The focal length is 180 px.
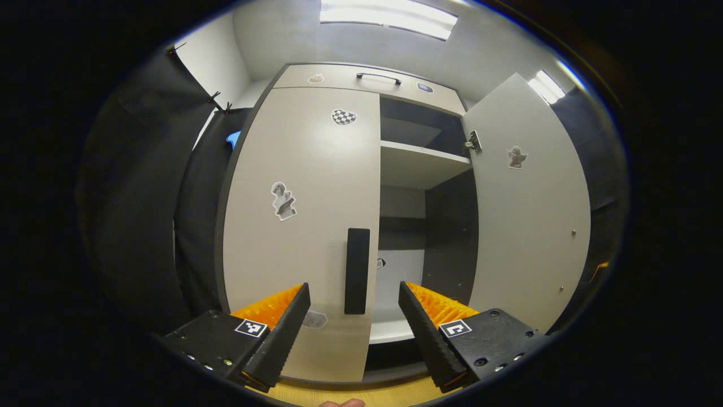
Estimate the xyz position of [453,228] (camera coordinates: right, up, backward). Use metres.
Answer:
(0.255, -0.071, -0.450)

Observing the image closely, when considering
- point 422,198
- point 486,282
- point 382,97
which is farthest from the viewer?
point 422,198

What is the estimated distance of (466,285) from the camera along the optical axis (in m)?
0.346

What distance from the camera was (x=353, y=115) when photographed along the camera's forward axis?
31.4 centimetres

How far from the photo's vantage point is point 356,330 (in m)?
0.238

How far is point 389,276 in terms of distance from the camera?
0.589 meters

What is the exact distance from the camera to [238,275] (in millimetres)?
221

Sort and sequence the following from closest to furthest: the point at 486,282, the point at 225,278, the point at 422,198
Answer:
1. the point at 225,278
2. the point at 486,282
3. the point at 422,198

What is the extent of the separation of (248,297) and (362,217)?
24.4 cm

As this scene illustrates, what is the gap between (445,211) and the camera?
495 millimetres

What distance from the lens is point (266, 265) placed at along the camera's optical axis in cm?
23.6

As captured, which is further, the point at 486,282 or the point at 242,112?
the point at 242,112

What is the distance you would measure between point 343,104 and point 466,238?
446 millimetres

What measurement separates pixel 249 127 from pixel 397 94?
1.120ft

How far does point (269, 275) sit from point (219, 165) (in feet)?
2.535

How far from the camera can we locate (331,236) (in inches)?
10.36

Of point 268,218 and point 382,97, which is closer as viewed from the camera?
point 268,218

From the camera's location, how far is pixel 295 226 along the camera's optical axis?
0.839ft

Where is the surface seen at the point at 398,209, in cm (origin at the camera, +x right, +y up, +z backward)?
(13.2, -1.3, -62.3)

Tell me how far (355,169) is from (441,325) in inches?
10.51

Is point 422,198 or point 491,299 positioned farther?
point 422,198

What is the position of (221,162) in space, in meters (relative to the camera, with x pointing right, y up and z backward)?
(-0.680, 0.241, -0.667)

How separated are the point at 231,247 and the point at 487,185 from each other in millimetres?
495
